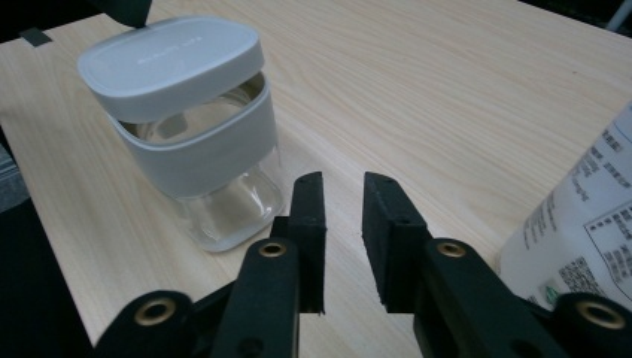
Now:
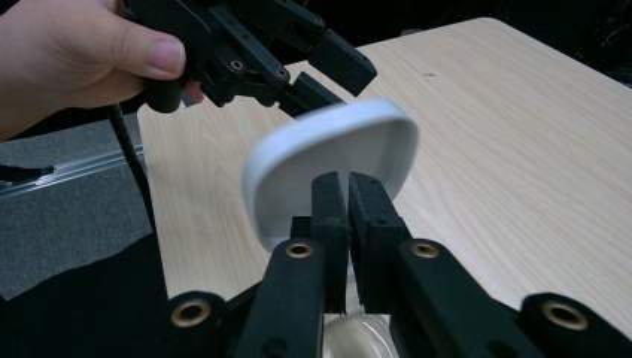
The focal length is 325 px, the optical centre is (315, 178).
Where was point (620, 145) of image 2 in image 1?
[445, 16]
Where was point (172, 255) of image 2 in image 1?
[32, 166]
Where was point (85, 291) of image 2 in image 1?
out of view
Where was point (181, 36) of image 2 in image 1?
out of view
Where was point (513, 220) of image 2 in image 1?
[361, 78]
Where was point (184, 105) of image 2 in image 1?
[31, 45]
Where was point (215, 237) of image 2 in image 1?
[79, 143]
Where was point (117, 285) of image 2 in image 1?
out of view
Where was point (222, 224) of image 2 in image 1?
[87, 131]
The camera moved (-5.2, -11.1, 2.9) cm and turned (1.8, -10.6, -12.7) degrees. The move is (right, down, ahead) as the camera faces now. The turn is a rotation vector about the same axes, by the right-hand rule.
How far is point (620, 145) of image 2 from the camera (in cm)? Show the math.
Match in image 1: (445, 16)
Lens distortion: small
Corrected for the turn = (445, 16) rotated by (-1.8, 10.6, 12.7) degrees = (554, 54)
Shift in y = 54 - 145 = -91 px
Pixels from centre = 54 - 178 = -124 px
Depth = (focal length * move down - pixels from centre * move ahead) / shift = (325 * (-11.1) - (-124) * 2.9) / (-91) = (-3607.5 - (-359.6)) / (-91) = -3247.9 / (-91) = 35.7 cm
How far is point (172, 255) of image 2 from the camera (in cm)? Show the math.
Match in image 1: (32, 166)
Lens distortion: small
Corrected for the turn = (32, 166) rotated by (-1.8, 10.6, 12.7) degrees = (131, 129)
Shift in y = 129 - 255 = -126 px
Pixels from centre = 129 - 178 = -49 px
Depth = (focal length * move down - pixels from centre * move ahead) / shift = (325 * (-11.1) - (-49) * 2.9) / (-126) = (-3607.5 - (-142.1)) / (-126) = -3465.4 / (-126) = 27.5 cm
